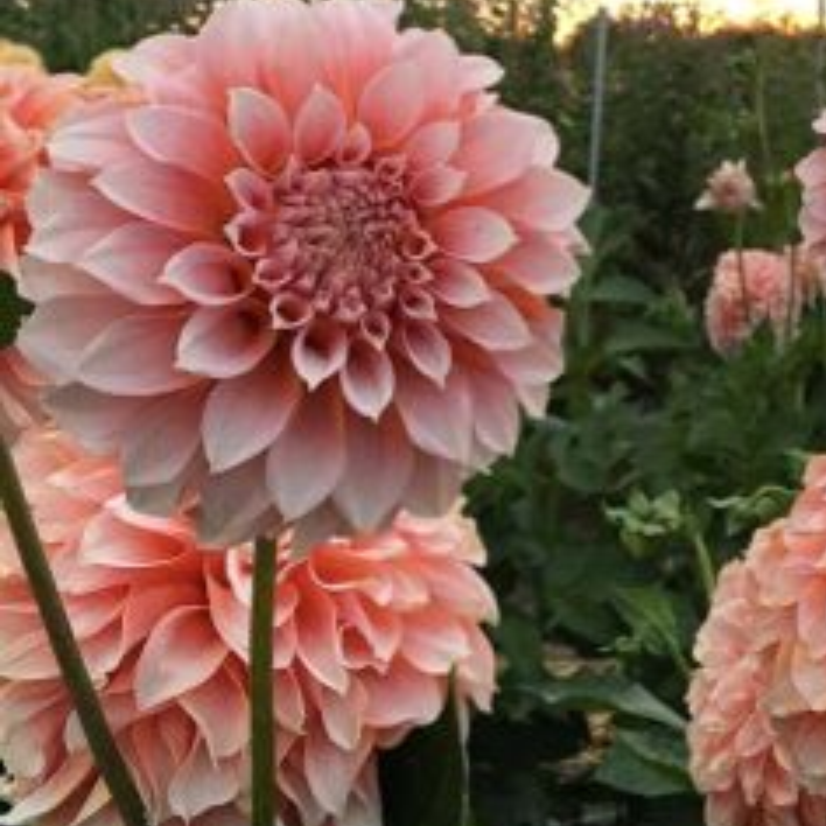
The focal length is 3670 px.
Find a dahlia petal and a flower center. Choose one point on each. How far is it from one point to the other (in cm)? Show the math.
Dahlia petal: pixel (309, 456), depth ~ 81.1 cm
Flower center: pixel (337, 246), depth ~ 82.1 cm
Gap in the image plane ~ 4.7 cm
Depth gap = 82.1 - 81.1 = 1.0 cm
Distance = sqrt(gap in the image plane**2 + depth gap**2) = sqrt(4.7**2 + 1.0**2) = 4.8 cm
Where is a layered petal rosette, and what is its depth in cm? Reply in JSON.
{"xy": [302, 271], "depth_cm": 81.9}
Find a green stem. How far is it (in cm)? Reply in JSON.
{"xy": [264, 768], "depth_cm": 85.3}
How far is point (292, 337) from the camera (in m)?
0.824
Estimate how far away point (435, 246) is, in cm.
82.4
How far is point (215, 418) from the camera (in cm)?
80.9
